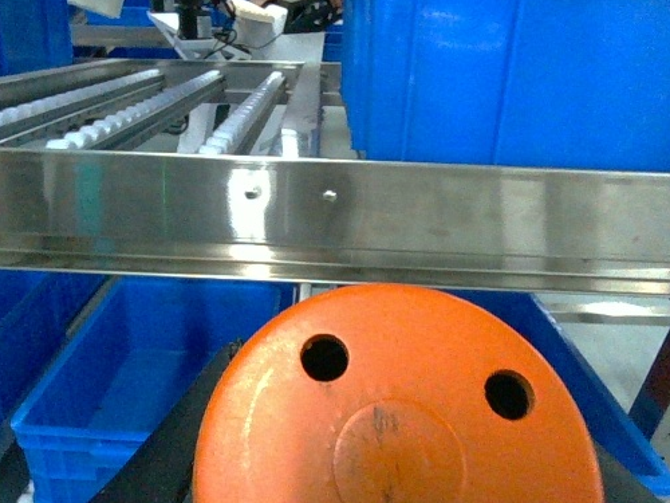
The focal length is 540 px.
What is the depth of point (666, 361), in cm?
69.1
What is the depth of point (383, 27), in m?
0.356
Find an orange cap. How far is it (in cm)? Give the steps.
Location: (386, 416)
Edge pixels: (205, 416), (580, 416)
Span in pixels = 580 - 205 = 375 px
Actual span ≈ 4.6 cm
Distance from the camera = focal length × actual span / span in pixels = 540 × 4.6 / 375 = 6.6 cm
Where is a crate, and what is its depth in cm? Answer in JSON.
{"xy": [148, 340], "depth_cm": 108.5}
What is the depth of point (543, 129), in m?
0.376
